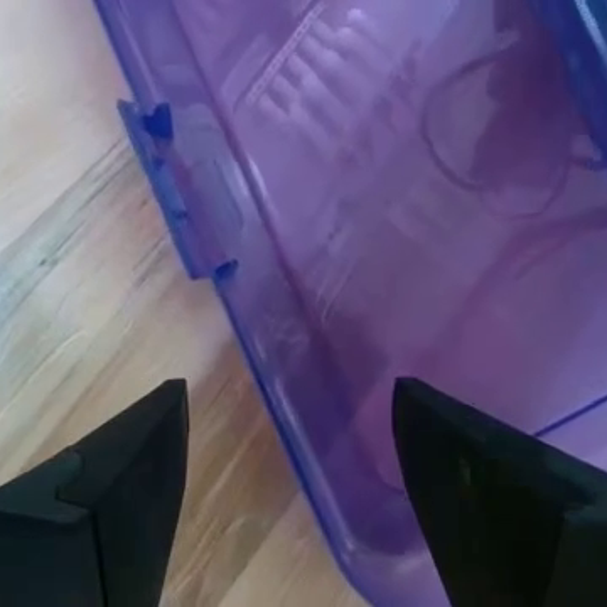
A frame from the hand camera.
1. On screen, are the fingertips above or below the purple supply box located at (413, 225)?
The fingertips appear below the purple supply box located at (413, 225) in the image.
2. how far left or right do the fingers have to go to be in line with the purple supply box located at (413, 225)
Close to 35 millimeters right.
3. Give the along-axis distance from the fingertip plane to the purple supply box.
About 49 millimeters along the axis.
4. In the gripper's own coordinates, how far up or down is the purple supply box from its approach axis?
27 millimeters up relative to the gripper axis.
